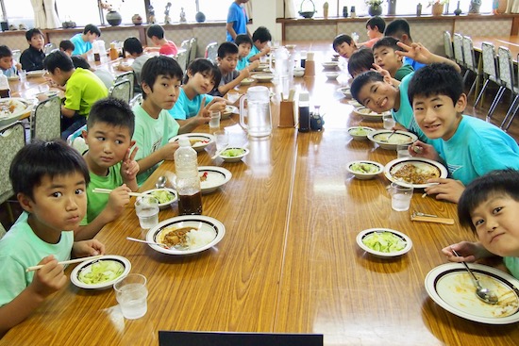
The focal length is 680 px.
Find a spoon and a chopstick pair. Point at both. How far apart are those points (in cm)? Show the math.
Spoon: at (478, 288), depth ≈ 161.6 cm
Chopstick pair: at (65, 262), depth ≈ 164.4 cm
Gap across the image ≈ 99.6 cm
Depth gap = 164.4 − 161.6 = 2.8 cm
Distance = √(gap across the image² + depth gap²) = √(99.6² + 2.8²) = 99.6 cm
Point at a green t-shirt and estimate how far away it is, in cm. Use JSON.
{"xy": [151, 136], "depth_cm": 269.2}
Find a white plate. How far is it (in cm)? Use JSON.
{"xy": [187, 222], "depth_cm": 191.9}
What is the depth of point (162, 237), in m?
1.850
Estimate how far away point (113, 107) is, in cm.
225.1
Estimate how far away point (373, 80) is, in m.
2.701
